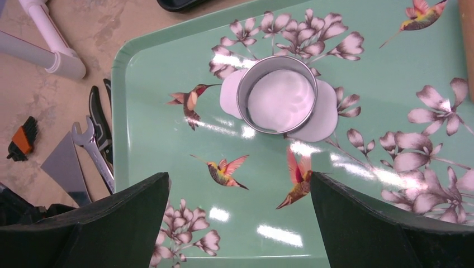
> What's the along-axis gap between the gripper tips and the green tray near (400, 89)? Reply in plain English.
4.8in in the pointing direction.
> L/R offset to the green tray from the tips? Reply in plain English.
Approximately 6.5in to the right.
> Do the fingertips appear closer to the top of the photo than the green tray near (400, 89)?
No.
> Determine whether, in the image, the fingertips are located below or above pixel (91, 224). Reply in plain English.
In the image, the fingertips are above pixel (91, 224).
